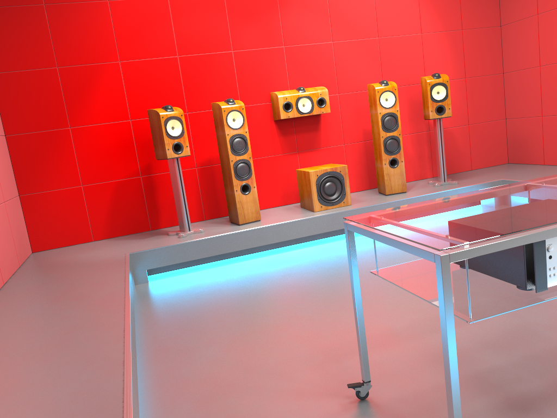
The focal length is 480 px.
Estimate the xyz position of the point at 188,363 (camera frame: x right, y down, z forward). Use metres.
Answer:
(-0.42, 0.72, 2.27)

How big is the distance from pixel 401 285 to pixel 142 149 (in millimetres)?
3271

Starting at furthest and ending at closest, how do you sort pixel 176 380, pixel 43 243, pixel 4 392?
pixel 43 243
pixel 176 380
pixel 4 392

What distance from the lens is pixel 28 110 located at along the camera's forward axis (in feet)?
13.1

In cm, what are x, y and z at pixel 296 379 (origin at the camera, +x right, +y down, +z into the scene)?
(7, 70, 199)

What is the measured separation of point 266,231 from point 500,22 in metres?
3.60

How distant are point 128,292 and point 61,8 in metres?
2.67

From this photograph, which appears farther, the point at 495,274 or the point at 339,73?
the point at 339,73

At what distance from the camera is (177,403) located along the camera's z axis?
6.36ft

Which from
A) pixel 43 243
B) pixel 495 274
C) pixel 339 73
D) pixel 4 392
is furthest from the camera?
pixel 339 73

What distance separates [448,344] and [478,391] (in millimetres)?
692

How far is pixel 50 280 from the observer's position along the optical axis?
10.3 ft

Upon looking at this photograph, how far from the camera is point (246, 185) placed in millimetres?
4052

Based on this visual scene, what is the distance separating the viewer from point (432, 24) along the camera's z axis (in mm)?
4990

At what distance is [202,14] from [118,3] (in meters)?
0.71

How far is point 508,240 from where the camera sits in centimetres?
122

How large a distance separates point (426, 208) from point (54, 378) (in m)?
1.46

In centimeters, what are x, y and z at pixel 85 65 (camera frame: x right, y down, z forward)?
(-163, -121, 407)

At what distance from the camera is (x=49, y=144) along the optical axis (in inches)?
160

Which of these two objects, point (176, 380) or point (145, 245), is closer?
point (176, 380)

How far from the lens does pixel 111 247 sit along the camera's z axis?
3909 mm

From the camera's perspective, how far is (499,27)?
523 cm

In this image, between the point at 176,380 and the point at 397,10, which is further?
the point at 397,10
